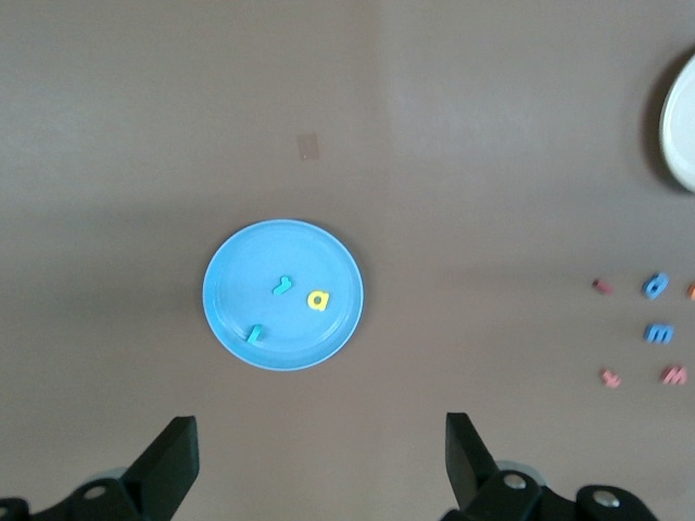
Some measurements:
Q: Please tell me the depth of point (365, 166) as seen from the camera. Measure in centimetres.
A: 51.5 cm.
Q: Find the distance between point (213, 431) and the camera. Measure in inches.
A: 23.4 in.
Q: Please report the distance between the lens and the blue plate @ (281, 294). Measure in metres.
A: 0.543 m.
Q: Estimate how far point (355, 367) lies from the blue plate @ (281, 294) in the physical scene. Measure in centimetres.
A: 14.9 cm.
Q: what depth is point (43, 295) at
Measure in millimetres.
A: 520 mm.
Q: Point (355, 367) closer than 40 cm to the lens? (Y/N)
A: N.
